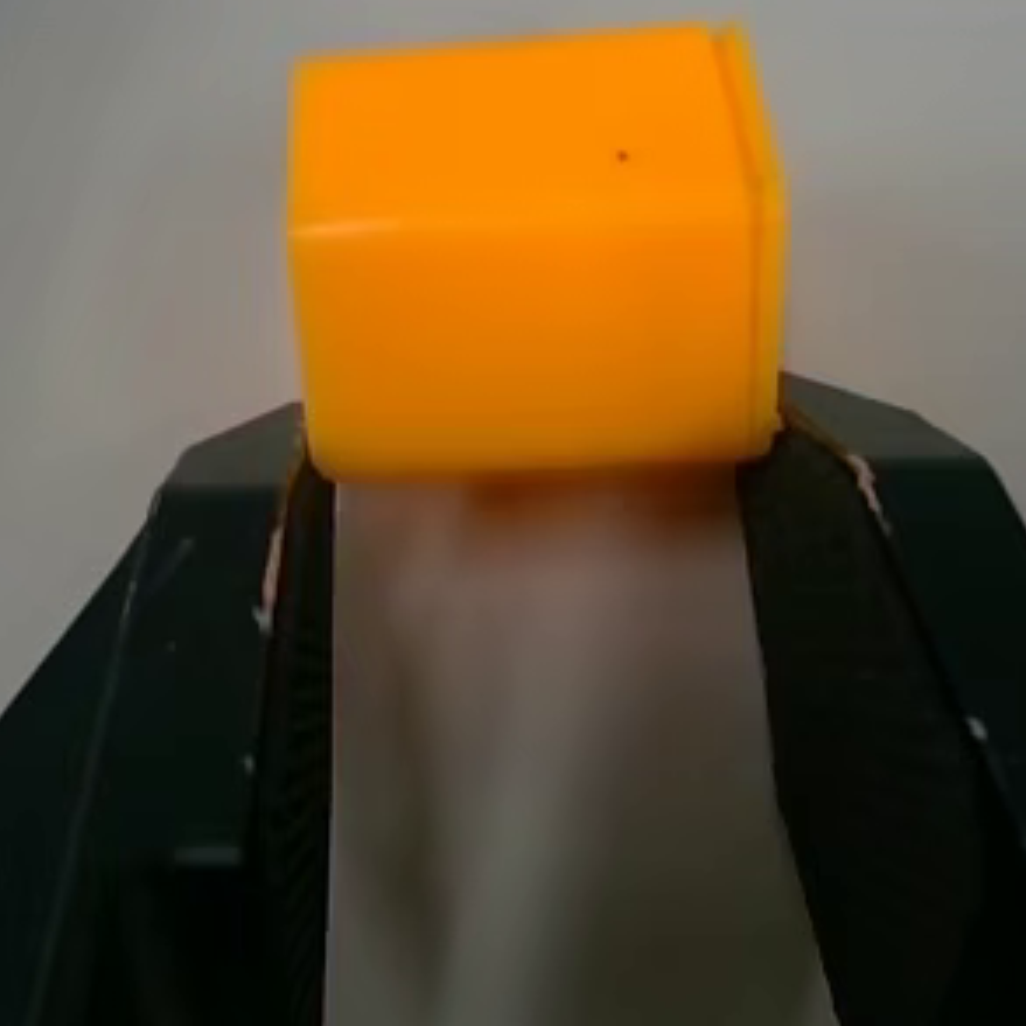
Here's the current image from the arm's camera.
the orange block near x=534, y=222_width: 2.9 centimetres
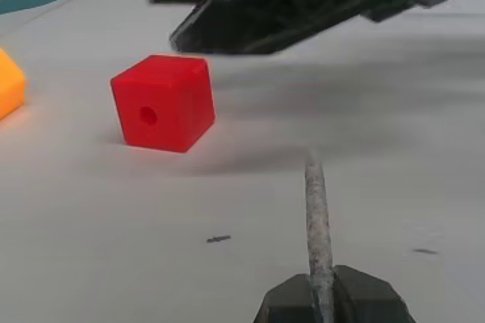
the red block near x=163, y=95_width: 3.7 centimetres
